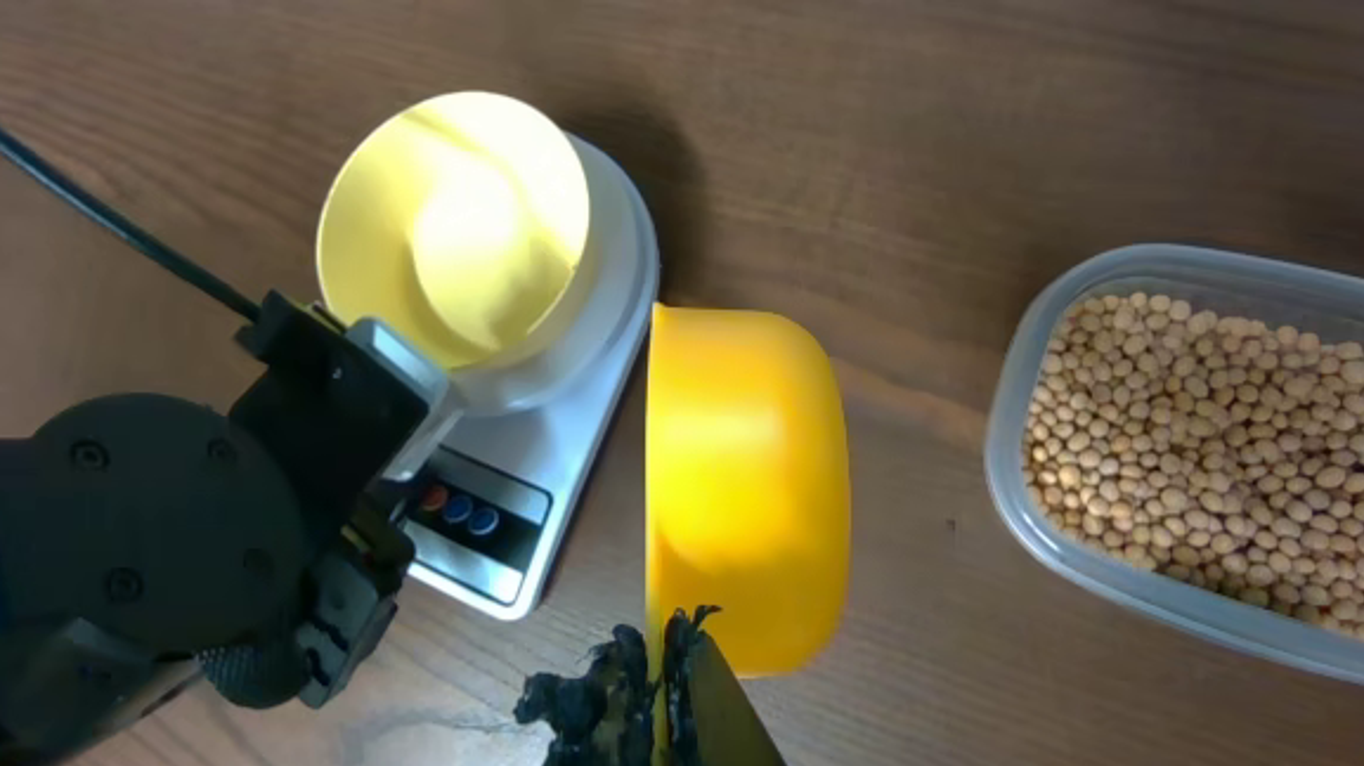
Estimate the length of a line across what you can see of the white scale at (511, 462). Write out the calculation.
Physical size ≈ 20.3 cm
Edge pixels: (454, 597), (630, 186)
Size in pixels = √((630 − 454)² + (597 − 186)²) = 447 px
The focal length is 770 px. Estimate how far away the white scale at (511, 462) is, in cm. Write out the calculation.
Depth = focal length × physical size ÷ size in pixels = 770 × 20.3 ÷ 447 = 35.0 cm
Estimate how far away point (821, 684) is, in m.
0.321
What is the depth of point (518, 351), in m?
0.302
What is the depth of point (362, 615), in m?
0.257
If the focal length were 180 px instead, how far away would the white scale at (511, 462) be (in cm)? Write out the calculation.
Depth = focal length × physical size ÷ size in pixels = 180 × 20.3 ÷ 447 = 8.2 cm
